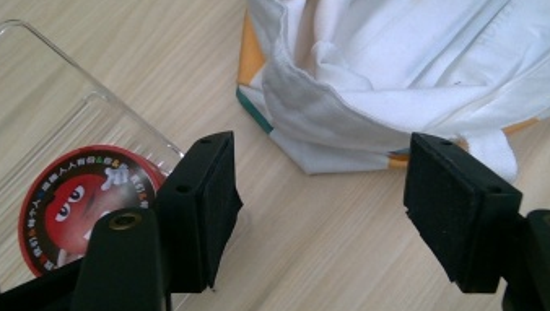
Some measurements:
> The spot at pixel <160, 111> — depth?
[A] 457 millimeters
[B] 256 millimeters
[B] 256 millimeters
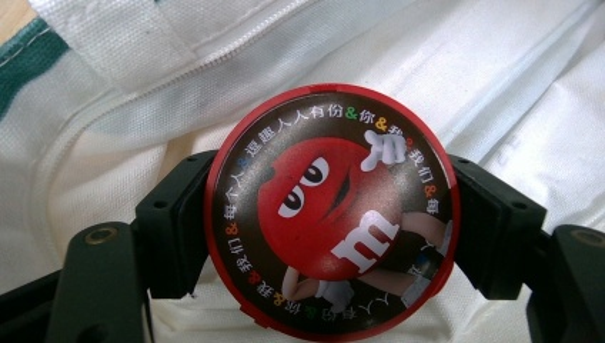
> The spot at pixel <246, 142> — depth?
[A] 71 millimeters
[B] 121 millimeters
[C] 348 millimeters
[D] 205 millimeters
[A] 71 millimeters
